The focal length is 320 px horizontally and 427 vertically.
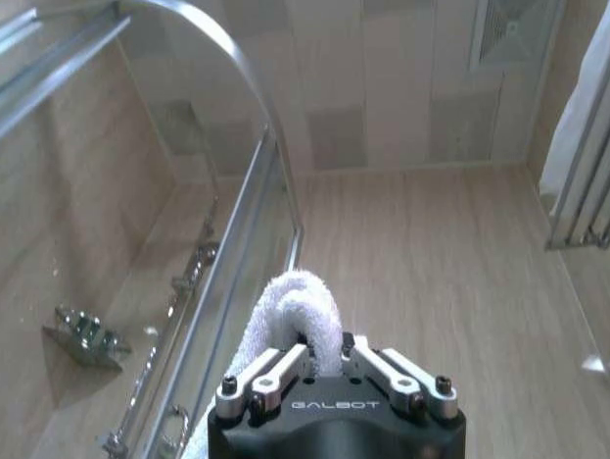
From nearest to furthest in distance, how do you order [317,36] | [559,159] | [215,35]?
[559,159], [215,35], [317,36]

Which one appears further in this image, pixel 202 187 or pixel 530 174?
pixel 202 187

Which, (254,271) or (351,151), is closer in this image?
(254,271)

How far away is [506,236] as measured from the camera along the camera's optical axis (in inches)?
52.64

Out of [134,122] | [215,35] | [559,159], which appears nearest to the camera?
[559,159]

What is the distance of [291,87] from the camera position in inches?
61.01

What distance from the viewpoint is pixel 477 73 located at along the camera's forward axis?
1376 millimetres

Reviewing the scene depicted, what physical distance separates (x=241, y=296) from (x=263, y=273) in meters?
0.197

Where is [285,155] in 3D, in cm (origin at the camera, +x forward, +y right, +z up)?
(133.7, -8.2, 23.1)

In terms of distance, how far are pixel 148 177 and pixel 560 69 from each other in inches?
76.90

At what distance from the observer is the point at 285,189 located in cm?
142.4

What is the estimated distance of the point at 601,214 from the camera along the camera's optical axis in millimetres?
871

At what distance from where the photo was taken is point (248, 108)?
1637 millimetres

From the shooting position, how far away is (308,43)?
4.697ft

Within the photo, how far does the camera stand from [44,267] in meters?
1.214

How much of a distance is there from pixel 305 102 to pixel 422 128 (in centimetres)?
58.3

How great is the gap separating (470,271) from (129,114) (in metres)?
1.702

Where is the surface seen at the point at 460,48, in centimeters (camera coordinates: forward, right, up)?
(133.6, 65.7, 57.1)

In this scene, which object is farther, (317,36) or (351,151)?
(351,151)

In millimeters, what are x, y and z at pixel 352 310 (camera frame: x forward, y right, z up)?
(1265, 192, -243)

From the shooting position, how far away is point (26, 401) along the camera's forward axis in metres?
1.149

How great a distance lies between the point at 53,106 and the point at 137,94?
478 millimetres

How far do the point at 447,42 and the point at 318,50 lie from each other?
21.63 inches
